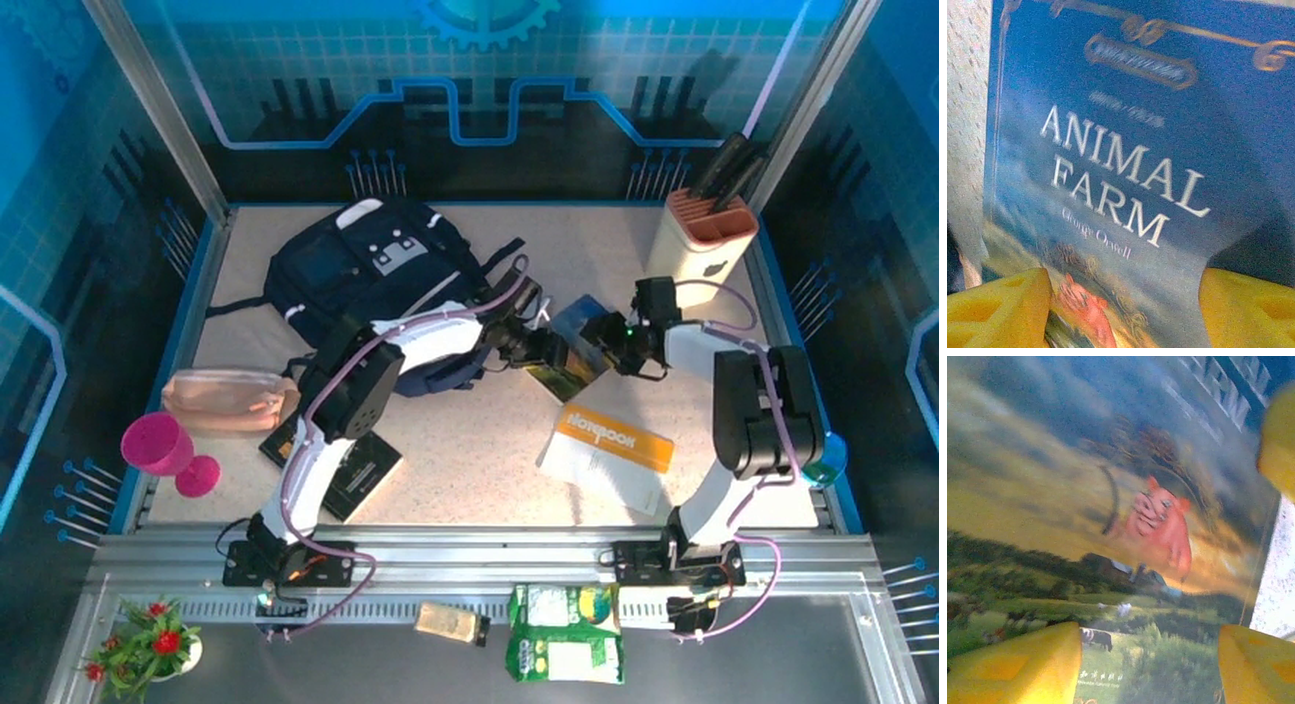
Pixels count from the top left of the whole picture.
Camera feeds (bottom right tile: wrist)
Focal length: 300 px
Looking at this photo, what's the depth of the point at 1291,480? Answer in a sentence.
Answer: The depth of the point at 1291,480 is 13.0 cm.
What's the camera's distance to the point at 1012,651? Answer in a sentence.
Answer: From where the picture was taken, the point at 1012,651 is about 7.4 cm away.
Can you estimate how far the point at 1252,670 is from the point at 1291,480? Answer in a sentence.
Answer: The point at 1252,670 lies at a distance from the point at 1291,480 of about 10.0 cm.
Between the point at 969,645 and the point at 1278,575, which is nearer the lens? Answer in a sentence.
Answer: Of the point at 1278,575 and the point at 969,645, the one in front from the camera's view is the point at 969,645.
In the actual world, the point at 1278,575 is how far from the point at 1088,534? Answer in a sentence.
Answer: The actual distance between the point at 1278,575 and the point at 1088,534 is close to 13.9 cm.
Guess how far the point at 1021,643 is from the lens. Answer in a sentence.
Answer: The point at 1021,643 has a depth from the camera of 7.7 cm.
